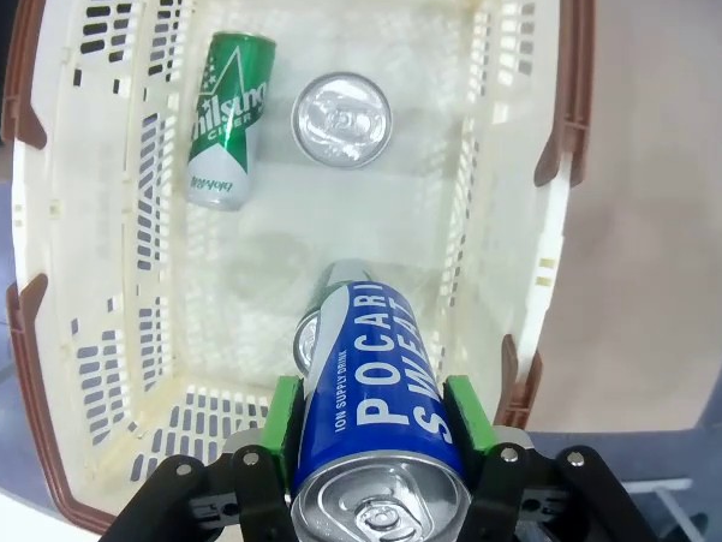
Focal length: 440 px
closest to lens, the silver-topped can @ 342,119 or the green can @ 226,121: the silver-topped can
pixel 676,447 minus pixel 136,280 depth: 1170 mm
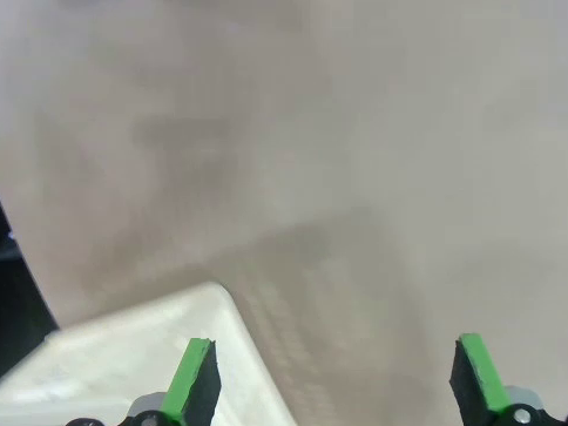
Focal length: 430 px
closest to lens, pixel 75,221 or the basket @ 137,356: the basket @ 137,356
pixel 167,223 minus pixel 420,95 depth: 71 mm
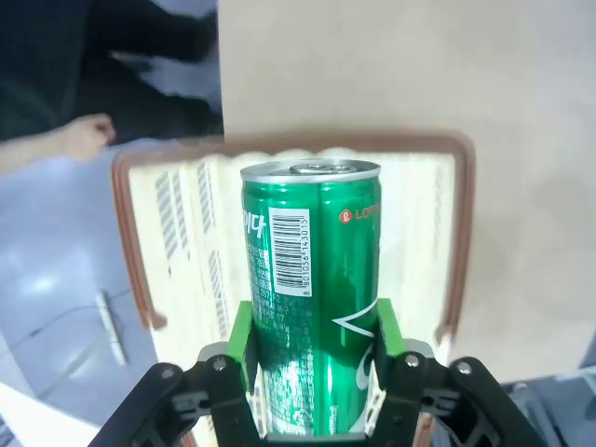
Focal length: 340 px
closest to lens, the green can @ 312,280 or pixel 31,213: the green can @ 312,280
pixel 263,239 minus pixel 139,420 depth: 35 mm
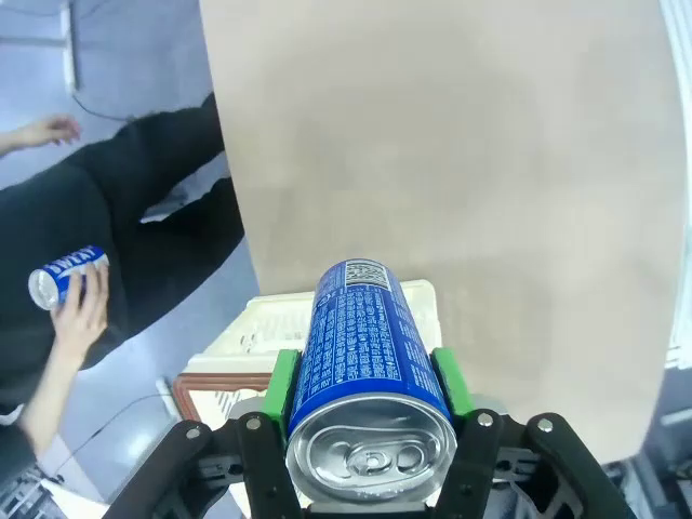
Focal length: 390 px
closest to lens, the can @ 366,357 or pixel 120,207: the can @ 366,357
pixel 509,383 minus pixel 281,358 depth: 367 mm
